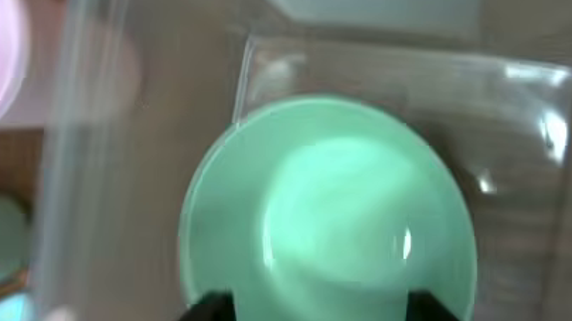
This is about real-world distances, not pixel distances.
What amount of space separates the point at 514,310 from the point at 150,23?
21.2cm

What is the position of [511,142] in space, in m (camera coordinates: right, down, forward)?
(0.097, -0.008, 0.191)

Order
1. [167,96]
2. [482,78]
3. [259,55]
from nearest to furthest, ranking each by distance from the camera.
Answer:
[482,78]
[259,55]
[167,96]

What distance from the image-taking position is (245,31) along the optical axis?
0.802ft

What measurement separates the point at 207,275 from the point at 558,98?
16.0 centimetres

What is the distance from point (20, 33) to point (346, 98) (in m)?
0.145

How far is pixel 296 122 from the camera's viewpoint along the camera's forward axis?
0.178 m

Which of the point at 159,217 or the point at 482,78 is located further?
the point at 159,217

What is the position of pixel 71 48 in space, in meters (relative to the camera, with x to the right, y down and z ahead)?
(-0.101, -0.053, 0.221)

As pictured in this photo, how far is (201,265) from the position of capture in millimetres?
182

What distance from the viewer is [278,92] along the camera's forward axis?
0.238m

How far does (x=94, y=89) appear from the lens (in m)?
0.242

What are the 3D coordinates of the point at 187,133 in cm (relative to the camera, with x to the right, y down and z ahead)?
(-5.5, -1.5, 26.2)

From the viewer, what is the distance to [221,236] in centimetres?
18.9

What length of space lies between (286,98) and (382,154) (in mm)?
73

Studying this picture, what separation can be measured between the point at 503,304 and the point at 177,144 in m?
0.185

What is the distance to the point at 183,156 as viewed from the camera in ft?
0.864

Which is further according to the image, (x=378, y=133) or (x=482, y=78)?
(x=482, y=78)

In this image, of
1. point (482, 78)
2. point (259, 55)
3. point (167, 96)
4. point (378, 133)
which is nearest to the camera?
point (378, 133)

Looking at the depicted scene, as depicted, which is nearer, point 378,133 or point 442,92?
point 378,133

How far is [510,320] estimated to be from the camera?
19.2 cm

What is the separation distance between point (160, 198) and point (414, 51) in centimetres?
16.2

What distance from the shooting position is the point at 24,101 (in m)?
0.211
